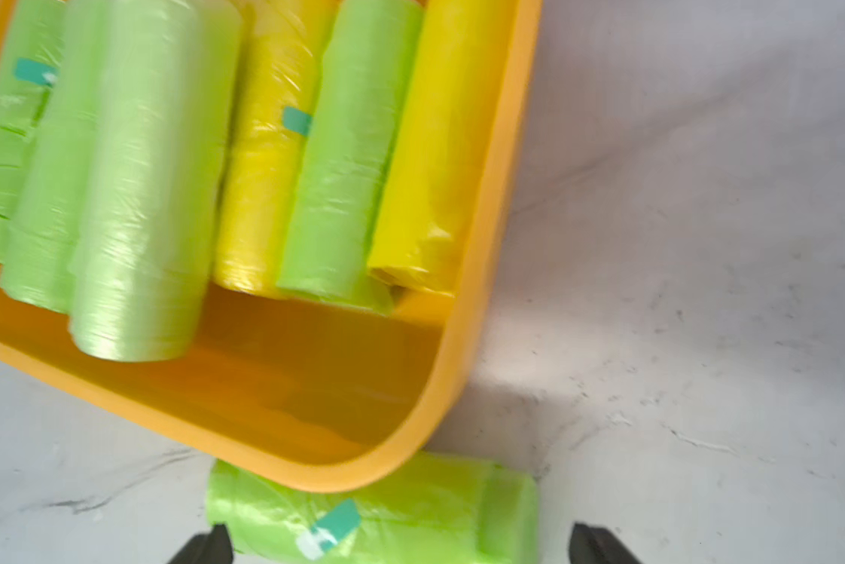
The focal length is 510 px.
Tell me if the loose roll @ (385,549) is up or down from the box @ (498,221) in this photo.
Down

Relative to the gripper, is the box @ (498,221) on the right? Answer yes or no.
Yes

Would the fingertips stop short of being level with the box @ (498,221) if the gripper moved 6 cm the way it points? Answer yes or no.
Yes

